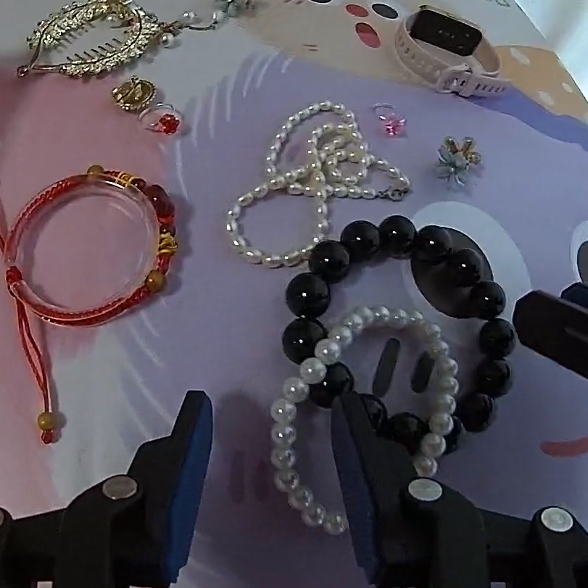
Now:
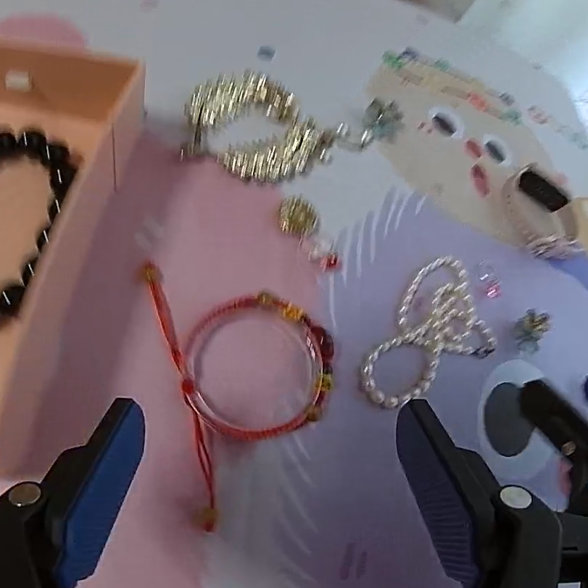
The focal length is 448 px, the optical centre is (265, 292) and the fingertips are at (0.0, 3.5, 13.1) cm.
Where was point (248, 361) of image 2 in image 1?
[80, 239]
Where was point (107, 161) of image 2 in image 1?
out of view
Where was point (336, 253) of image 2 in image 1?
[178, 116]
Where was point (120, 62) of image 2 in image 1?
out of view
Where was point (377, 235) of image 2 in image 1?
[233, 96]
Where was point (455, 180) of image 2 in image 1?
[334, 38]
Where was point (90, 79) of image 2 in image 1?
out of view
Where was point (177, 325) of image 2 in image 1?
[9, 220]
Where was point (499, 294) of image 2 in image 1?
[405, 132]
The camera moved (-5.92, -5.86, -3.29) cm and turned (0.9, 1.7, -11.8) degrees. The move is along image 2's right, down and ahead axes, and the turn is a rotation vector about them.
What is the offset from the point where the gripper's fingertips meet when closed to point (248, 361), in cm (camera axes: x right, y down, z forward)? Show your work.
Match in image 1: (80, 239)
Lens distortion: noticeable, but triangulation still works here
Corrected for the turn = (80, 239) rotated by (-0.9, -1.7, 11.8) degrees = (79, 207)
Disparity in x = 79 - 248 = -169 px
Pixels from centre = 79 - 265 = -186 px
Depth = (focal length * move right - pixels from centre * move ahead) / disparity = (448 * (-5.92) - (-186) * (-3.29)) / (-169) = (-2652.16 - 611.94) / (-169) = -3264.1 / (-169) = 19.3 cm
Right of the camera = (x - centre x) * depth / focal length = (248 - 265) * 19.3 / 448 = -0.7 cm
Down from the camera = (y - centre y) * depth / focal length = (361 - 292) * 19.3 / 448 = 3.0 cm
Offset = (right, down, depth) - fingertips = (-0.7, 3.0, 19.3) - (0.0, 3.5, 13.1) = (-0.7, -0.5, 6.2) cm
Between the fingers? no
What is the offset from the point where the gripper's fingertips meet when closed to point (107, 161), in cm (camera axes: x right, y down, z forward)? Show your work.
Match in image 1: out of view, so can't triangulate
Depth: about 16.5 cm
Right of the camera: about -6.3 cm
Down from the camera: about -5.2 cm
Offset = (right, down, depth) - fingertips = (-6.3, -5.2, 16.5) - (0.0, 3.5, 13.1) = (-6.3, -8.7, 3.4) cm
Between the fingers? no
